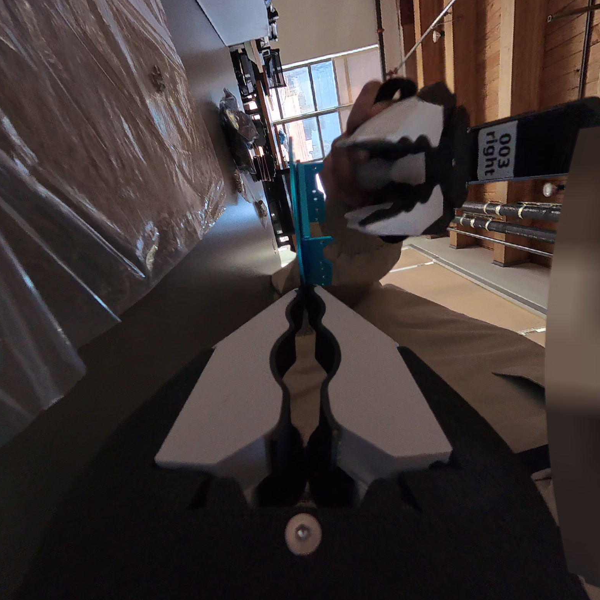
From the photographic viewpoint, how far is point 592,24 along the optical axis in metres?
2.536

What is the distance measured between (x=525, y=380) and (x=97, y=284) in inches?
13.63

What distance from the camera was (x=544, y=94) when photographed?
3.162 metres

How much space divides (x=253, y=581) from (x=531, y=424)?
29.8 centimetres

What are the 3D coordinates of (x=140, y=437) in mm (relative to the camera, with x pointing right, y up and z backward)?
(-35, -31, -68)

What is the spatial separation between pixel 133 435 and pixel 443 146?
0.842 feet

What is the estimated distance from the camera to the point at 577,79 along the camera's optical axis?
2779mm

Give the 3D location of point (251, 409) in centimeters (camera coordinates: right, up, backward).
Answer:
(-1.2, -2.7, -7.4)

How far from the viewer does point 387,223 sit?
18.2cm

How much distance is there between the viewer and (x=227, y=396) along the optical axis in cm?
7.8

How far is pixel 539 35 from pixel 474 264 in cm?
228.1

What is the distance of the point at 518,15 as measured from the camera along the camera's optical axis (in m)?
2.993

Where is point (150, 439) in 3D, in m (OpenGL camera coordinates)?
(-0.033, -0.031, -0.068)

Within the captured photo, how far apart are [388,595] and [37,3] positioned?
7.52 inches

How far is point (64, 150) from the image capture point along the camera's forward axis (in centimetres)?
11.1

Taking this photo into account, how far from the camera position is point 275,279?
0.514 m

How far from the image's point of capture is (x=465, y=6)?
3.985 m

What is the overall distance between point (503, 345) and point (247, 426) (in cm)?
35.3
